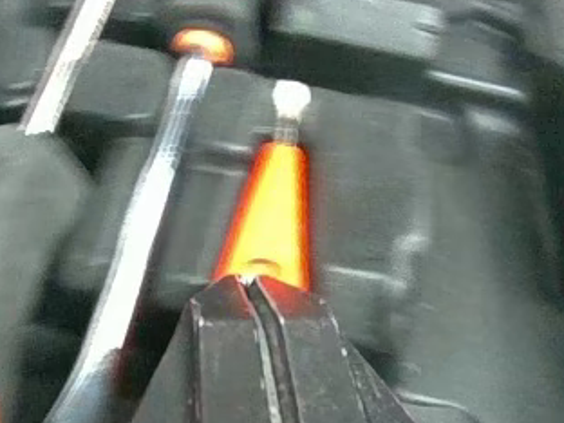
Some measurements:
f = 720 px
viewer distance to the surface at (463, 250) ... 14.0cm
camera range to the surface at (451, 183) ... 15.2cm
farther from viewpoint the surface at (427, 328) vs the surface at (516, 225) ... The surface at (516, 225)
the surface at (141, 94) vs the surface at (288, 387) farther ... The surface at (141, 94)
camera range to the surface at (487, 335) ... 12.8cm
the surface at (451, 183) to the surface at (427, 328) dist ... 3.8cm
